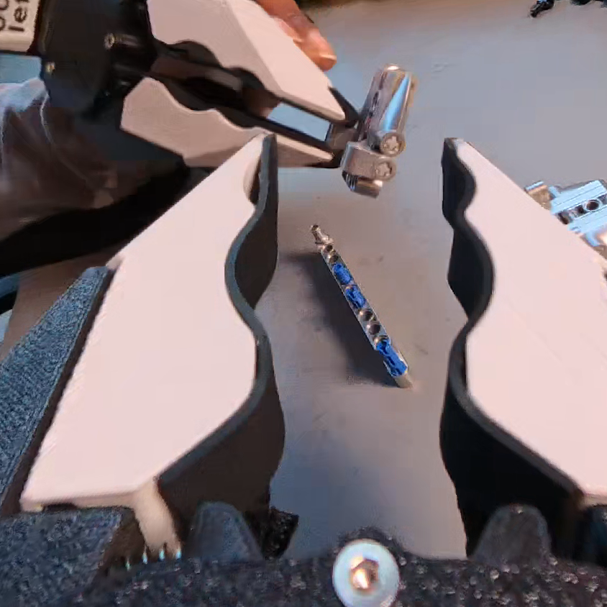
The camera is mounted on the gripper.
Pixel x=111, y=48 from the silver assembly located at x=379, y=129, distance? Answer in a sentence.
Going straight from pixel x=111, y=48 to the silver assembly located at x=379, y=129 covers 13.2 cm.
Can you tell how far the silver assembly located at x=379, y=129 is from the camera? Answer in a sentence.
By my estimate, the silver assembly located at x=379, y=129 is 16.2 cm from the camera.
How far is pixel x=111, y=48 from me, looking through this camera? Answer in a sentence.
Measured from the camera, pixel x=111, y=48 is 22.9 cm away.
So how far away from us is pixel x=287, y=90 in this picture? Answer in a sentence.
From where the picture was taken, pixel x=287, y=90 is about 18.4 cm away.
Pixel x=347, y=471 is it farther from camera than pixel x=106, y=326? Reply YES or NO.
YES
How far does the camera sit from pixel x=130, y=112? Answer in a sentence.
The distance from the camera to pixel x=130, y=112 is 23.4 cm.
How far does the camera sit from pixel x=303, y=32? Answer in a sentence.
Pixel x=303, y=32 is at a depth of 23.4 cm.
